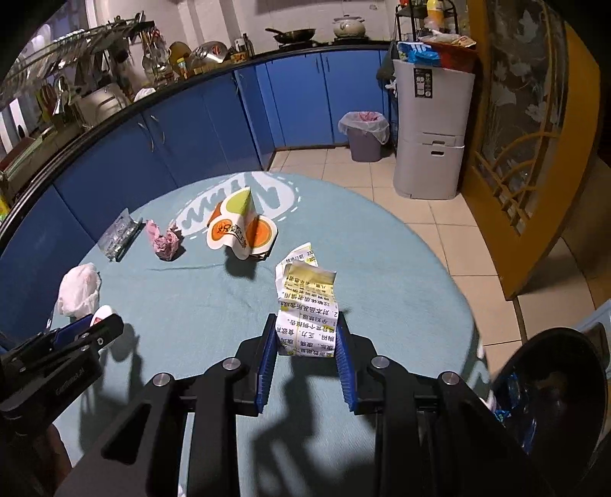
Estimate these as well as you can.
Prompt: Estimate how far from the lens the crumpled printed leaflet near (306, 306) is.
A: 0.07 m B: 0.05 m C: 0.11 m D: 0.17 m
Response: C

Prompt: Checking: how far is the spot at (455, 187) from my camera right now?
A: 2.29 m B: 1.53 m C: 1.02 m
Response: C

Prompt: Could you estimate how far the lined waste bin near (365, 134) is from the camera?
A: 0.58 m B: 0.27 m C: 1.25 m
Response: C

Prompt: By what amount is the spot at (223, 78) deeper than the spot at (122, 281)?
A: 0.30 m B: 0.45 m C: 0.67 m
Response: C

Prompt: Please report the distance between the lens and the spot at (230, 123).
A: 1.02 m B: 0.27 m C: 0.53 m
Response: A

Prompt: Where along the depth axis is the spot at (286, 226), counting from the camera?
A: 0.22 m B: 0.12 m C: 0.06 m
Response: A

